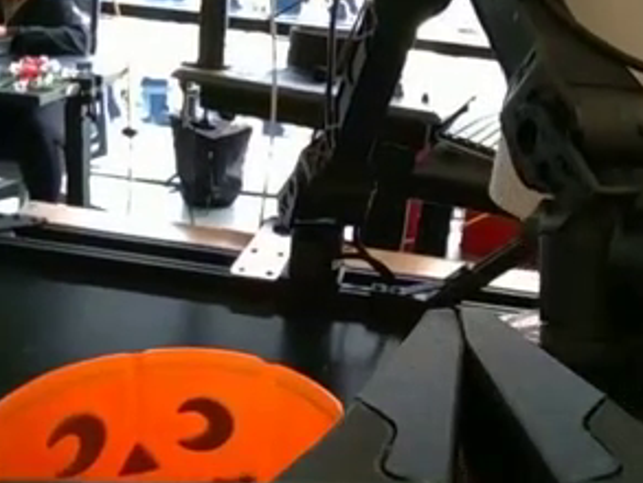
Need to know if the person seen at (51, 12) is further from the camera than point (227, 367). Yes
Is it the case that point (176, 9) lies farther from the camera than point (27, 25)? Yes
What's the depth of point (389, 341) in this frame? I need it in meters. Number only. 0.69
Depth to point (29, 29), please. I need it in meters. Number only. 2.46
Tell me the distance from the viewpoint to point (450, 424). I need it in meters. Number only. 0.07
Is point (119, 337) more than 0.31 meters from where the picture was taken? Yes
